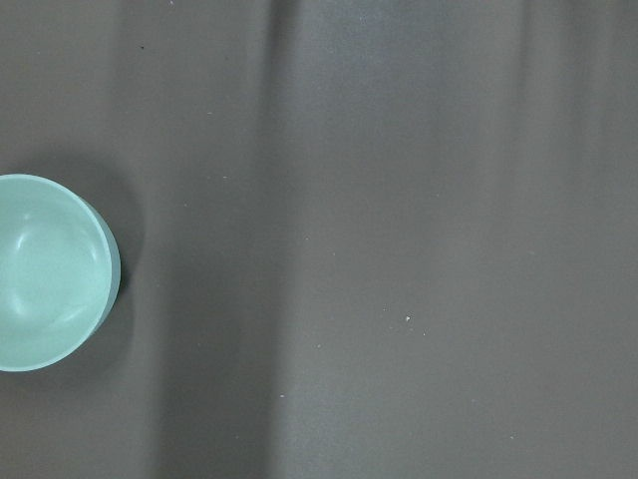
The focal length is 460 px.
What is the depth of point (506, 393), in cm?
35.6
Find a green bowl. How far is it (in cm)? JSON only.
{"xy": [50, 271], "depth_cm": 36.5}
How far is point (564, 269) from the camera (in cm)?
35.9
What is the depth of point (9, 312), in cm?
35.7
